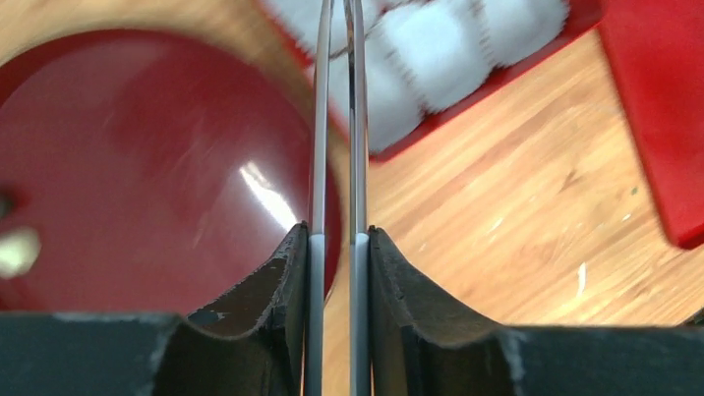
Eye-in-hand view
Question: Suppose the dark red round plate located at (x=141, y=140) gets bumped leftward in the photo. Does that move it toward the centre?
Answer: No.

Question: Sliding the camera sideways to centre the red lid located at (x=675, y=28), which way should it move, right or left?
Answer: Right.

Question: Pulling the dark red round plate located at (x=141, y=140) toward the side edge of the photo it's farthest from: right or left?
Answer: Right.

